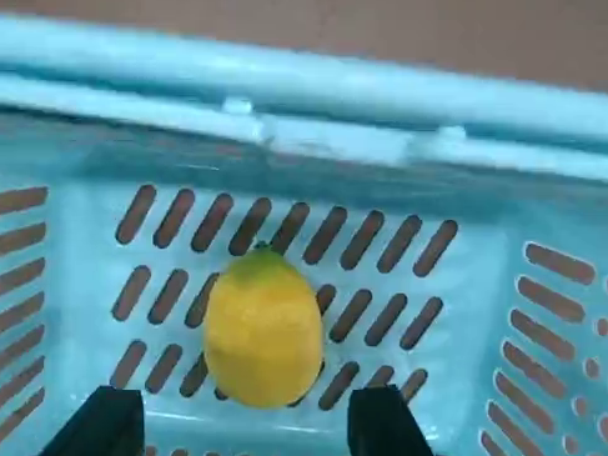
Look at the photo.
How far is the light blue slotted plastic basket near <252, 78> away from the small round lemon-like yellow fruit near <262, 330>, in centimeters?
15.9 centimeters
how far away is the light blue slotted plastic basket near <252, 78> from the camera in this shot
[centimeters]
9.5 centimeters
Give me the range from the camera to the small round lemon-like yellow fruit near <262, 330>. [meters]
0.233 meters
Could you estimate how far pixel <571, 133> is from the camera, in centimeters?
10.0 centimeters
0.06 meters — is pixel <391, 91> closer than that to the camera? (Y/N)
N
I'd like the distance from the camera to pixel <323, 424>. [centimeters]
30.2 centimeters
